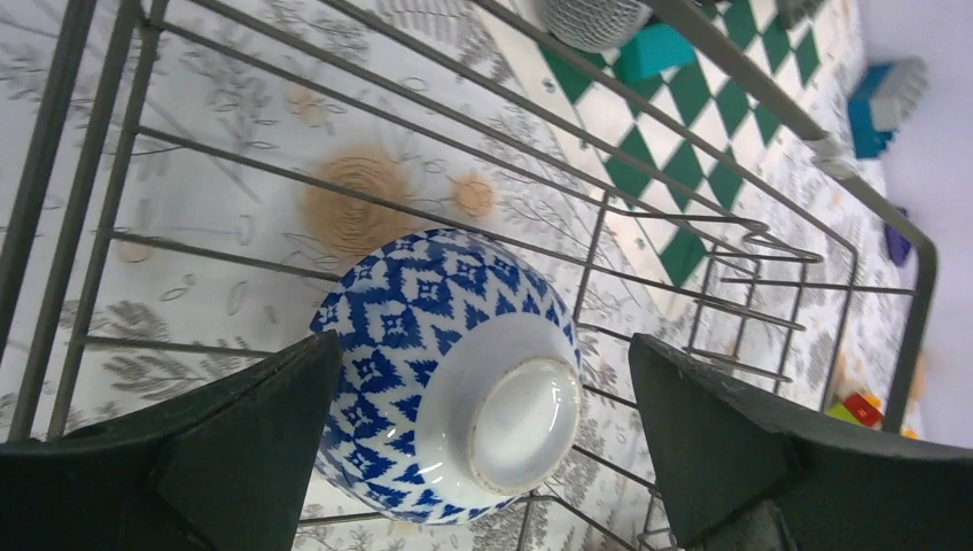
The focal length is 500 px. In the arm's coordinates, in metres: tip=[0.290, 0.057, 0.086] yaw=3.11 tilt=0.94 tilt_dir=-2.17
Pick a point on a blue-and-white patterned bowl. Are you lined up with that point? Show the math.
Blue-and-white patterned bowl: pixel (453, 367)
Going straight down, the gripper lands at: (481, 342)
Error right in the picture ≈ -0.013 m
Error up in the picture ≈ -0.004 m
Picture right, in the arm's axes = (cos(yaw), sin(yaw)) = (cos(3.11), sin(3.11)) = (-1.000, 0.032)
Picture up, in the arm's axes = (-sin(yaw), cos(yaw)) = (-0.032, -1.000)
Move = error right × picture right + error up × picture up = -0.013 × (-1.000, 0.032) + (-0.004) × (-0.032, -1.000) = (0.013, 0.004) m
New position = tip + move = (0.290, 0.057) + (0.013, 0.004) = (0.303, 0.061) m
Length of the move = √(0.013² + 0.004²) = 0.014 m
Lined up (within 0.02 m)? 0.014 < 0.02, so yes
